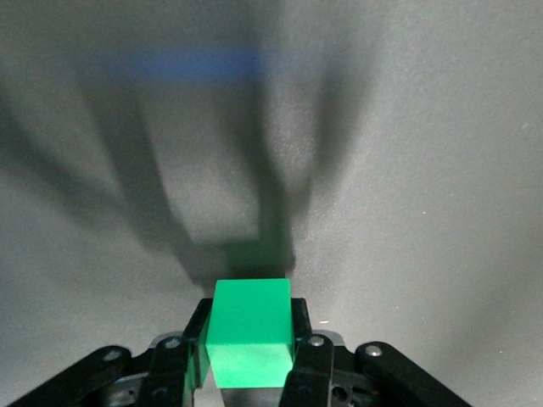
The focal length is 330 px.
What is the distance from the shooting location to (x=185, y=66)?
9.8 centimetres

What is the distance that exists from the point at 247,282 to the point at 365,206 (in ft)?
0.205

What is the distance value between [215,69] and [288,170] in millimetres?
44

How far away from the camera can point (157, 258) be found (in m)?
0.152

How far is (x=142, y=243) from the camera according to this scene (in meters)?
0.146

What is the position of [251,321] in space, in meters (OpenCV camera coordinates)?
(-0.009, 0.047, 0.134)

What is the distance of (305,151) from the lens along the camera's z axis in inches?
4.71

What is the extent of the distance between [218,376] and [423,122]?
127mm

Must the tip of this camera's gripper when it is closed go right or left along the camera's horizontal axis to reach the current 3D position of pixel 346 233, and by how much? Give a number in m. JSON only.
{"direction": "right", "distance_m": 0.043}

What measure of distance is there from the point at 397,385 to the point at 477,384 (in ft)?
0.844

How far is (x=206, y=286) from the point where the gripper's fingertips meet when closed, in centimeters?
3.3

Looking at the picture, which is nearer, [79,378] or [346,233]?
[79,378]

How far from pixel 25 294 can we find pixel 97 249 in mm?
55

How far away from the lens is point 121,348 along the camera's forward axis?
114 mm

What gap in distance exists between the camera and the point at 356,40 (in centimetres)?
9.6

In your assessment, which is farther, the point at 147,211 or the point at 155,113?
the point at 147,211

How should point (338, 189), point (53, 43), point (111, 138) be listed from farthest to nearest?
1. point (338, 189)
2. point (111, 138)
3. point (53, 43)

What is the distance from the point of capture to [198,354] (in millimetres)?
127

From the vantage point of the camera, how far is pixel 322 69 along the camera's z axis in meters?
0.101

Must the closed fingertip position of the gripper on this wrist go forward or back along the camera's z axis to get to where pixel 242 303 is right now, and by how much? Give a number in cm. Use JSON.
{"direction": "back", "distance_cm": 2.4}

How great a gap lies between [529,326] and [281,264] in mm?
185

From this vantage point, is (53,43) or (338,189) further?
(338,189)

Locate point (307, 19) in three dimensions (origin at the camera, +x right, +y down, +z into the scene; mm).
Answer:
(9, -53, 91)

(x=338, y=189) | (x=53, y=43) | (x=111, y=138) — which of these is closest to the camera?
(x=53, y=43)

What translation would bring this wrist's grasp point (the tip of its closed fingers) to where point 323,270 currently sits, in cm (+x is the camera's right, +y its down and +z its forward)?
(3.5, -3.1, 0.1)

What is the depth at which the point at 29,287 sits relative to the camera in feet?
0.527

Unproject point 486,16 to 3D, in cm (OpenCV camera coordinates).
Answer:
(6.1, -5.5, 9.4)
